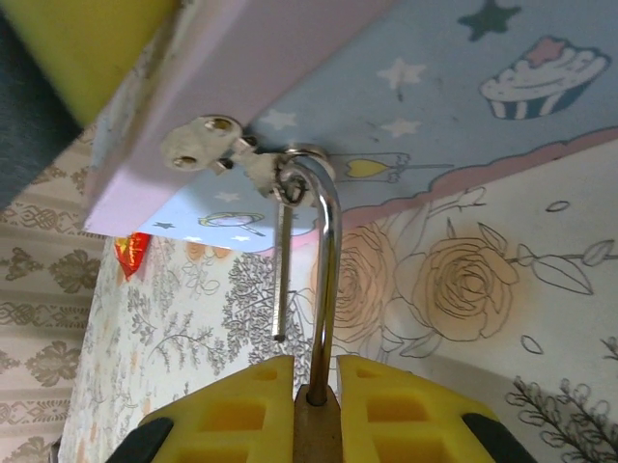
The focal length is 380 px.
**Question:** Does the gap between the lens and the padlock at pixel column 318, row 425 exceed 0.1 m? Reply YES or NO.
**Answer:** NO.

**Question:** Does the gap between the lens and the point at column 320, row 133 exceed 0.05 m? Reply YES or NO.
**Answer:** YES.

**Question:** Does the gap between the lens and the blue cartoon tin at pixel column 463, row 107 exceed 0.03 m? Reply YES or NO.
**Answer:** YES.

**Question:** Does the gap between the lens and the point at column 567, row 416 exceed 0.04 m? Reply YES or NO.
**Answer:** YES.

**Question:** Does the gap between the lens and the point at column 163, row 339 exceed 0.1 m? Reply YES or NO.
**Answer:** YES.

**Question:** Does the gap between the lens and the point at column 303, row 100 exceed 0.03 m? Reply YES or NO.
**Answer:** YES.

